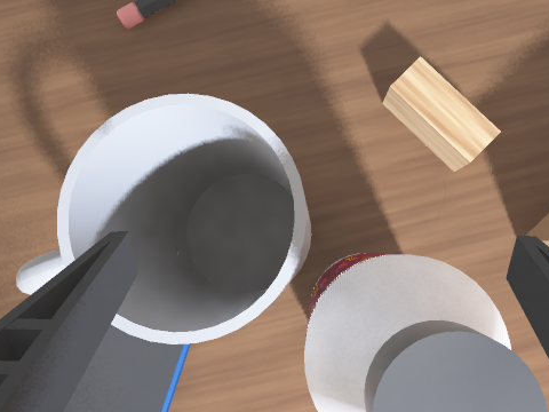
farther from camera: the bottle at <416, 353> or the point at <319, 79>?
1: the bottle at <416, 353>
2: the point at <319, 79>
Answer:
2
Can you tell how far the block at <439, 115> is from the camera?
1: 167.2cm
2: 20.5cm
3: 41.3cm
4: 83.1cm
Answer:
2
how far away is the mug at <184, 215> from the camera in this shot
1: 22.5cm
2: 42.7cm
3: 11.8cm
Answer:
1
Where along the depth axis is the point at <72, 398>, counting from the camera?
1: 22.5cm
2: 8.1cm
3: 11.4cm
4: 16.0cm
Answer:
1
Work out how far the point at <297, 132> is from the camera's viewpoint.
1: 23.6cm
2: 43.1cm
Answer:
1
